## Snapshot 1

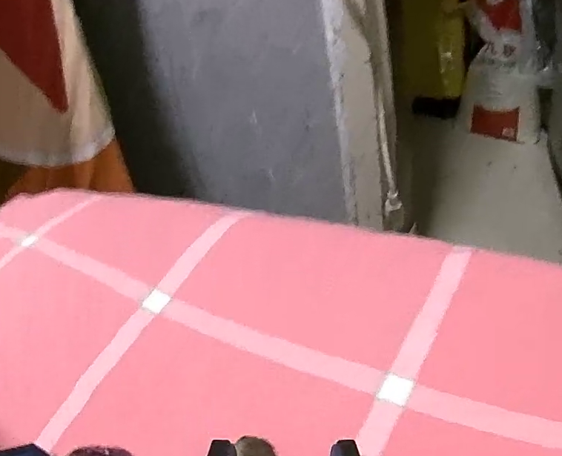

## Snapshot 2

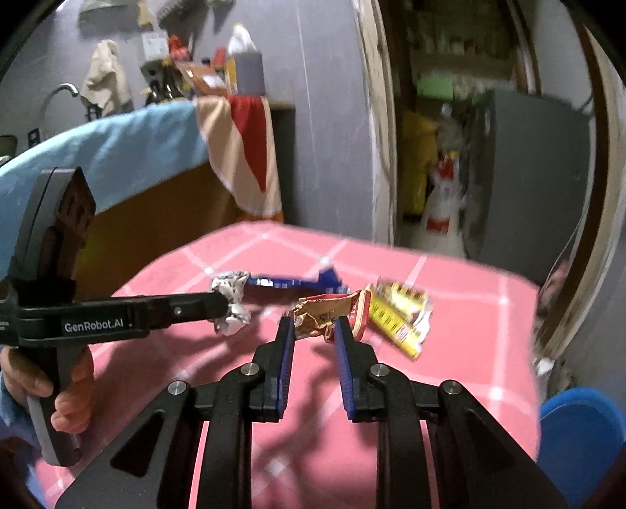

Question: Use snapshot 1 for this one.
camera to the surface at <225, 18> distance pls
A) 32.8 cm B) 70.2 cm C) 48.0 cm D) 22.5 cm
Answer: C

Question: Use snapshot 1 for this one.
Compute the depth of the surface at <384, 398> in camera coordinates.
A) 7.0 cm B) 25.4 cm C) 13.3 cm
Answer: C

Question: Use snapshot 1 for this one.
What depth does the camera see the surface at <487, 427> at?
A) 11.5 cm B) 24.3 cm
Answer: A

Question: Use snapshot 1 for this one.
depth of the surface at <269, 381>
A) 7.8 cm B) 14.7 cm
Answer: B

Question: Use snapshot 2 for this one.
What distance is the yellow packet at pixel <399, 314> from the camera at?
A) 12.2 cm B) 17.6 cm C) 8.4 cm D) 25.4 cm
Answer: B

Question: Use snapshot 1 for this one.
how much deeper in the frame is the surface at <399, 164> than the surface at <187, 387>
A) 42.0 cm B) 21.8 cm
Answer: A

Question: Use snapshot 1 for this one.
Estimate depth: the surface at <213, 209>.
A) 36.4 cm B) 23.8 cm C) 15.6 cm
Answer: B

